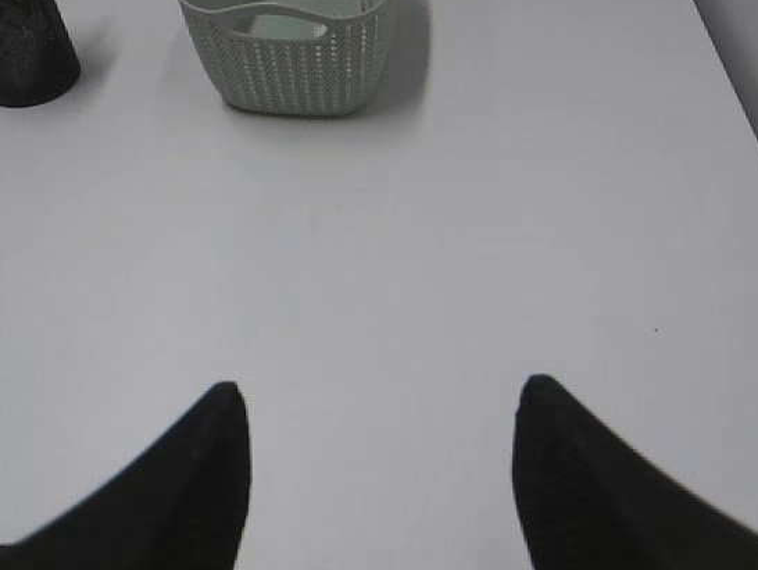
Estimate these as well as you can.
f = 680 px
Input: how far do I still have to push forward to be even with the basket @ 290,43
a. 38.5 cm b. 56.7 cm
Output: a. 38.5 cm
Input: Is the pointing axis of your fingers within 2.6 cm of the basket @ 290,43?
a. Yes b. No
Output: b. No
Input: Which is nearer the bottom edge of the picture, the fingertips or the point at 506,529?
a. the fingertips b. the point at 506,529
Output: b. the point at 506,529
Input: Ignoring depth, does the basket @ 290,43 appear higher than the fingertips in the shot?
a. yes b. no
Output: a. yes
